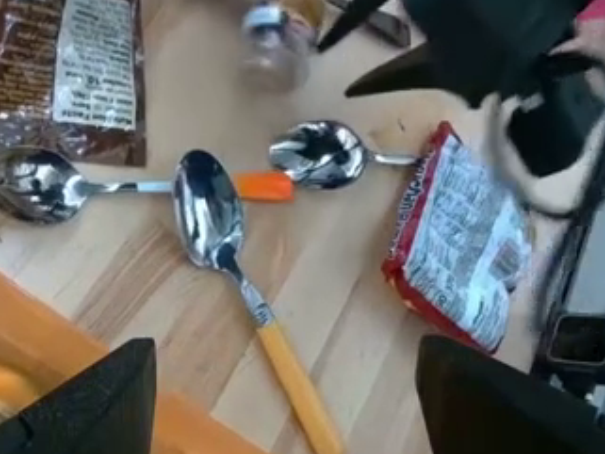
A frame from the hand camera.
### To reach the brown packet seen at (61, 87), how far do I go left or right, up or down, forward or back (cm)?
Seen from the gripper's frame, the fingertips reach the brown packet seen at (61, 87) by moving 8.9cm left, 3.3cm up and 18.5cm forward.

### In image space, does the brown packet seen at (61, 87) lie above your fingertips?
Yes.

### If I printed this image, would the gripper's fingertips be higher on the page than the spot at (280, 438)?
Yes.

